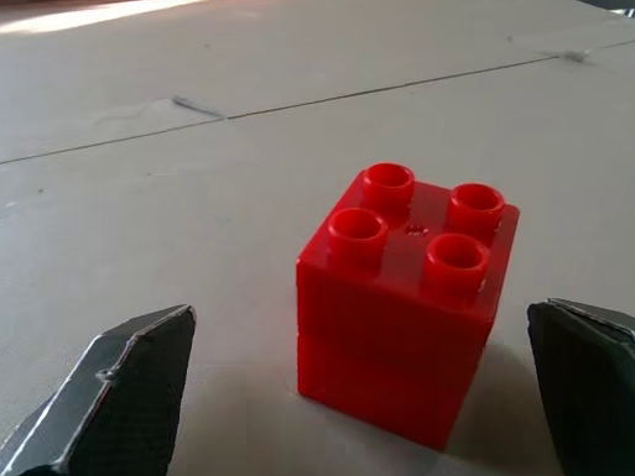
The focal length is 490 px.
**Question:** Can I get the width of the red cube @ (406, 304), in cm?
**Answer:** 3.3

**Question:** Along the viewing direction, how far away is the red cube @ (406, 304), in cm?
**Answer:** 7.9

**Question:** How long does the red cube @ (406, 304) measure from end to end, in cm?
**Answer:** 5.0

